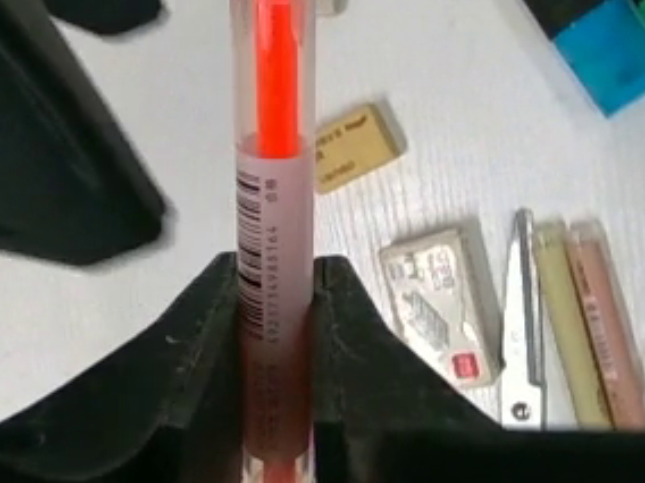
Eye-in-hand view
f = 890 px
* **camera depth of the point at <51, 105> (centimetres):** 9.3
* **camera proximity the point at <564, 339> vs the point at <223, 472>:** point at <223, 472>
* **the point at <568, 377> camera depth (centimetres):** 31.5
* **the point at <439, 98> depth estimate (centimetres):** 32.0
